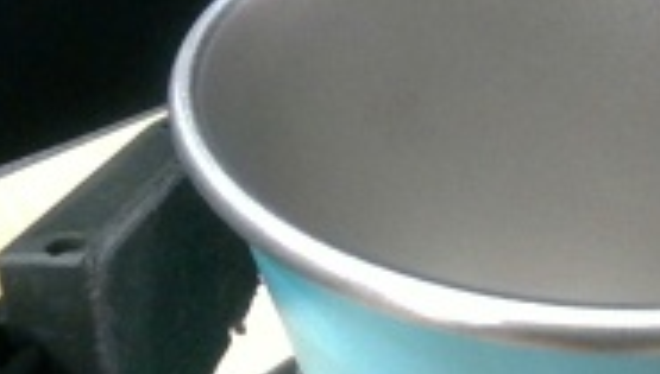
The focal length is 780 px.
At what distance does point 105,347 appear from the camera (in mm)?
71

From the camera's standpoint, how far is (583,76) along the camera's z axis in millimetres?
114

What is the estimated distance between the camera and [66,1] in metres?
1.174

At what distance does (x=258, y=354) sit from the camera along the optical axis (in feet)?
1.197

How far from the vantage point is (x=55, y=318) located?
0.230 feet

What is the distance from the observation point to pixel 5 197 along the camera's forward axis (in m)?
0.490

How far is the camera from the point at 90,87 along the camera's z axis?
1261 millimetres
